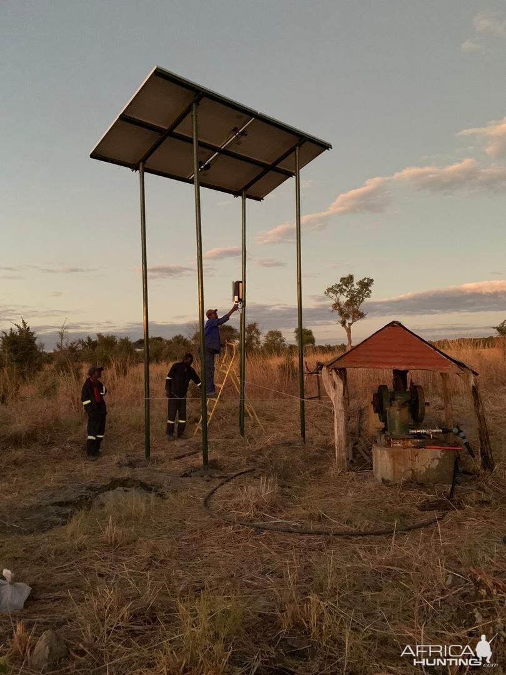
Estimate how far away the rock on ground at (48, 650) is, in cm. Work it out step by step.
Edge pixels: (48, 629), (48, 670)
Real size ≈ 22.1 cm
Apparent size = 670 − 629 = 41 px
Focal length ≈ 460 px
Depth = focal length × real size / apparent size = 460 × 22.1 / 41 = 248.0 cm
